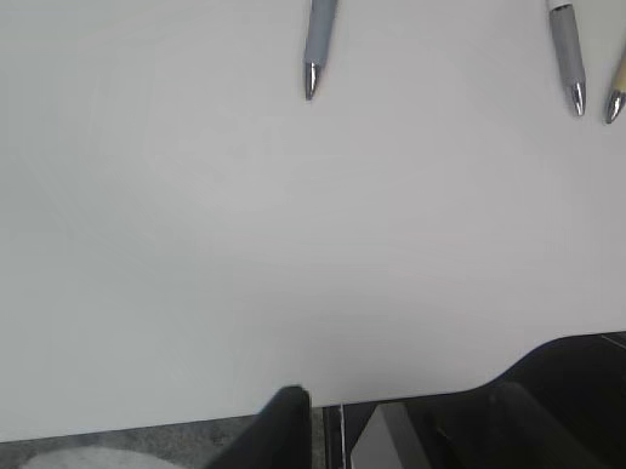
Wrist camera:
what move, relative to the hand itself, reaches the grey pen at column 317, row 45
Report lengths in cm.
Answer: Left 3.9 cm; up 7.1 cm; forward 20.9 cm
